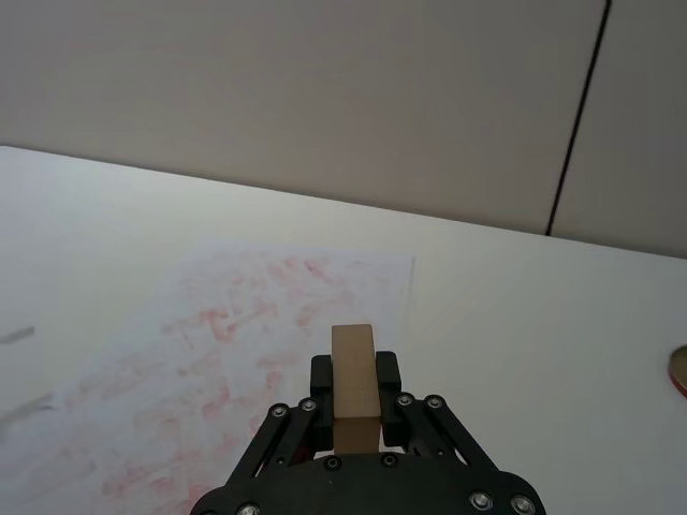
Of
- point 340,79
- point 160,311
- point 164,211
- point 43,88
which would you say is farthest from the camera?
point 43,88

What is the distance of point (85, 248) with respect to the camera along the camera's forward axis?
415 millimetres

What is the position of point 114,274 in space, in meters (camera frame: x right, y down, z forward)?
(-0.204, 0.015, 0.376)

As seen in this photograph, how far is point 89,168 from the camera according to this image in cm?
59.7

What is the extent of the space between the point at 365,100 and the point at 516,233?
201 mm

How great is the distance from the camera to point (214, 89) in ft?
1.60

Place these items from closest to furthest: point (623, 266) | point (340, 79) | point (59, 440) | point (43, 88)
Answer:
1. point (59, 440)
2. point (623, 266)
3. point (340, 79)
4. point (43, 88)

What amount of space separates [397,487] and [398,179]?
38.2 centimetres

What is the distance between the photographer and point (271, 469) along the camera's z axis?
11.8 cm

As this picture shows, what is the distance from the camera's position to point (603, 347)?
287 millimetres

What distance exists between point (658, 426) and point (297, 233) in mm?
319

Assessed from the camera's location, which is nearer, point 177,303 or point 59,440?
point 59,440

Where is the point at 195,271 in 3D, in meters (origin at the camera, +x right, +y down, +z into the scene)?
(-0.130, 0.013, 0.376)

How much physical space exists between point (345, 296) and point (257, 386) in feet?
0.35

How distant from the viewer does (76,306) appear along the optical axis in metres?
0.34

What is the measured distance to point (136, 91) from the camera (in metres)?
0.53

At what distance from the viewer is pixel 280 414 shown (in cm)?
14.3

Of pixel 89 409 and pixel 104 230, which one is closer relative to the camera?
pixel 89 409

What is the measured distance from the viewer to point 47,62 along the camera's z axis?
0.56m

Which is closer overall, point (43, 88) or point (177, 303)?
point (177, 303)

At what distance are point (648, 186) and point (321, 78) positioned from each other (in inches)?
12.54

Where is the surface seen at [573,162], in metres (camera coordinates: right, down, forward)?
(0.208, -0.086, 0.377)

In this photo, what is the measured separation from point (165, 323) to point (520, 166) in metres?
0.34
